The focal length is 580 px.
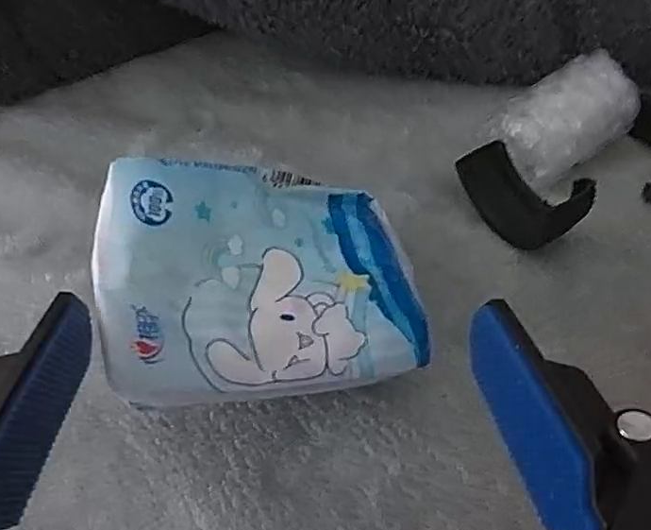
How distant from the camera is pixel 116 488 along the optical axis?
0.402 feet

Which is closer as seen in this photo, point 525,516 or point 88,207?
point 525,516

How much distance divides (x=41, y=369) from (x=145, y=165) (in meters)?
0.058

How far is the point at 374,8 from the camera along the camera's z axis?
19.3cm

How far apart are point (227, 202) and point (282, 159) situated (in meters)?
0.065

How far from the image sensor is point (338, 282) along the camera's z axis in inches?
5.49

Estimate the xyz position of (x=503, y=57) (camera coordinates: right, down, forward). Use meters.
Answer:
(0.074, -0.081, 0.217)

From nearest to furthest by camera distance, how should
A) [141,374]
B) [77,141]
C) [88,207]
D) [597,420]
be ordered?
[597,420] < [141,374] < [88,207] < [77,141]

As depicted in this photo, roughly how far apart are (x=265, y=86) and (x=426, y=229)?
0.317 feet

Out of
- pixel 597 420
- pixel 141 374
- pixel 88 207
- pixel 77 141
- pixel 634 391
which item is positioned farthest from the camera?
pixel 77 141

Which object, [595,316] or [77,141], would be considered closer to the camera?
[595,316]

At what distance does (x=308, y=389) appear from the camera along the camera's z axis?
0.123 meters

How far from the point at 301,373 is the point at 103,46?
0.174 meters

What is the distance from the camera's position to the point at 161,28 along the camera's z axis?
0.229 metres

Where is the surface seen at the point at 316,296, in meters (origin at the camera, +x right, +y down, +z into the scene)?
(-0.002, 0.007, 0.135)

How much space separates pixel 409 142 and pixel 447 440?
11.5 centimetres

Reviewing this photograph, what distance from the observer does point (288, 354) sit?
0.123 m

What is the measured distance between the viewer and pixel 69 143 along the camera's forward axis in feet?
0.647

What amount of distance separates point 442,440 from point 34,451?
9.3 cm

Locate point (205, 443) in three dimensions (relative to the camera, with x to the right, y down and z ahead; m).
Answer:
(-0.028, 0.043, 0.133)

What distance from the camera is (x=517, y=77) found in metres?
0.228

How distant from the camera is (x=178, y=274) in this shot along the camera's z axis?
123mm
